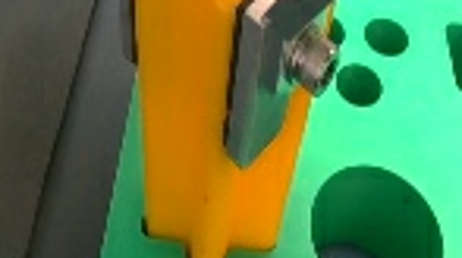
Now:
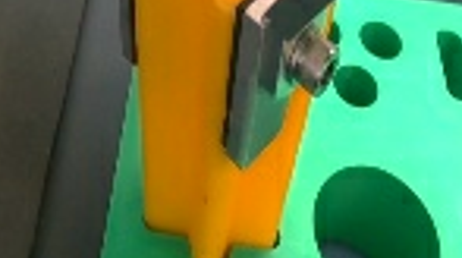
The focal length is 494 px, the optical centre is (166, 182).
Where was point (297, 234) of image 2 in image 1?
[296, 235]
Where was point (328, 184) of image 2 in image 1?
[328, 184]
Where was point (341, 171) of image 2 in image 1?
[341, 171]
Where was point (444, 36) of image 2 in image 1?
[454, 29]
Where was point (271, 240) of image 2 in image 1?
[270, 242]
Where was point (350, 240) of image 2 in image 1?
[356, 241]
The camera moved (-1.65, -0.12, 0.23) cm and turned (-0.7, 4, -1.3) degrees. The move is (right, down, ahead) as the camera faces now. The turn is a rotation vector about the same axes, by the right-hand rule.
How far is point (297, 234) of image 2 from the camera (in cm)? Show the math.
In image 1: (296, 235)
Lens distortion: small, but non-square pixels can throw off triangulation
Estimated depth ~ 20.5 cm
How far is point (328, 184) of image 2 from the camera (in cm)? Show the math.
In image 1: (328, 184)
Lens distortion: small
Corrected for the turn = (328, 184) rotated by (0.7, -4, 1.3) degrees = (291, 181)
Disparity in x = 291 - 328 = -37 px
Pixels from centre = 291 - 166 = 125 px
Depth = (focal length * move right - pixels from centre * move ahead) / disparity = (494 * (-1.65) - 125 * 0.23) / (-37) = (-815.1 - 28.75) / (-37) = -843.85 / (-37) = 22.8 cm
